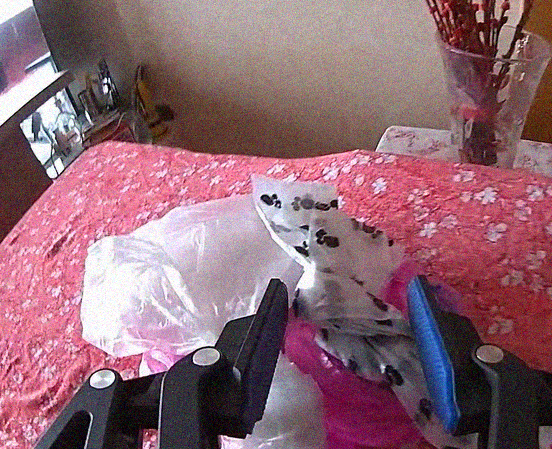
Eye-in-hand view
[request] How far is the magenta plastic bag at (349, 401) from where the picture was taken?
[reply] 4.5 inches
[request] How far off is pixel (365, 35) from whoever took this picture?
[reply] 25.3 inches
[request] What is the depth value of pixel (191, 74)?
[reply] 36.3 inches
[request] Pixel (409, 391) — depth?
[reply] 4.0 inches
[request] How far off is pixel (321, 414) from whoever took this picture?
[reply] 4.0 inches
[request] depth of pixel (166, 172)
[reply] 12.5 inches
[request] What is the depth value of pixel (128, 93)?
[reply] 43.2 inches
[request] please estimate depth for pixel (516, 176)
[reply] 7.2 inches
